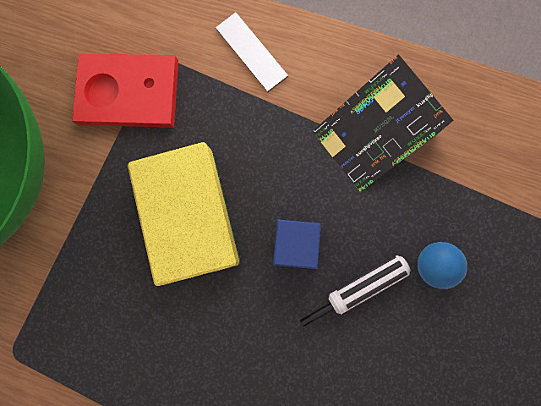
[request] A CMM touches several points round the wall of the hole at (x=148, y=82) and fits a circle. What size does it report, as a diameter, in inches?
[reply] 0.4 in
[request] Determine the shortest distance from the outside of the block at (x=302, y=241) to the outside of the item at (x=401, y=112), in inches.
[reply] 2.0 in
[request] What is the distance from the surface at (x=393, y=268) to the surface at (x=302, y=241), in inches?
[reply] 3.3 in
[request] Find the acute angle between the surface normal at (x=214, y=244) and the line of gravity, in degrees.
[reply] 0°
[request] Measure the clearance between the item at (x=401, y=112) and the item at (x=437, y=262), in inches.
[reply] 2.9 in
